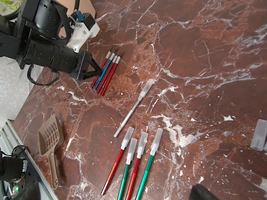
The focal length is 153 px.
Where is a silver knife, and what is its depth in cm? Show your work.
Location: (132, 109)
Endpoints: (114, 137), (152, 79)
Span in the image = sqrt((152 - 114)^2 + (137 - 79)^2) = 69 px
Real span: about 14.8 cm
Distance from the camera = focal length * real span / span in the image = 153 * 14.8 / 69 = 32.8 cm
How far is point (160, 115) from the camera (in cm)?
30.8
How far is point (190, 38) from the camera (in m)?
0.333
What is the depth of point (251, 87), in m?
0.241
